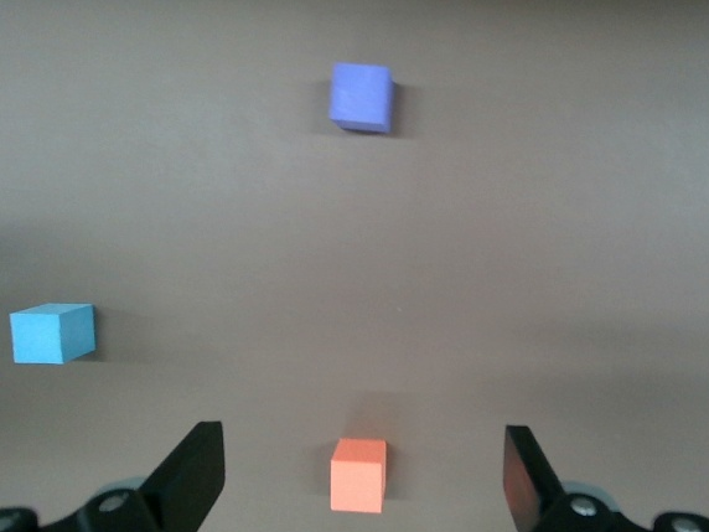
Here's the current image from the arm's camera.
The estimated width of the orange block at x=360, y=459 is 64 mm.
